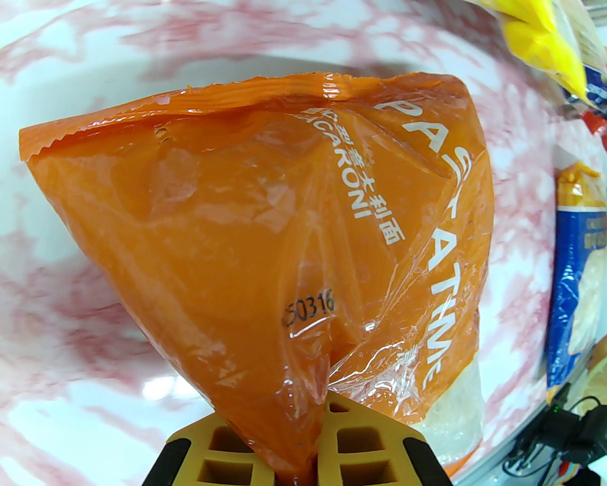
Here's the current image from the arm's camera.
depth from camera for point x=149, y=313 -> 6.2 cm
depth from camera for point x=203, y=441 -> 6.0 cm
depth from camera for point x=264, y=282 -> 6.5 cm
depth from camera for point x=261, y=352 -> 6.0 cm
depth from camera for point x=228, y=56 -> 12.2 cm
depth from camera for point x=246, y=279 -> 6.5 cm
